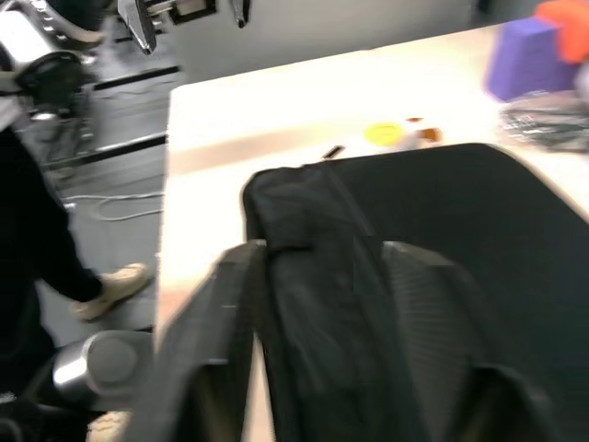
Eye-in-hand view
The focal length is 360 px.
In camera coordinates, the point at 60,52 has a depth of 304 mm.
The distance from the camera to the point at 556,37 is 424 mm.
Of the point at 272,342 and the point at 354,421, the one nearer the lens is the point at 354,421.
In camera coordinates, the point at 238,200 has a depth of 387 mm.
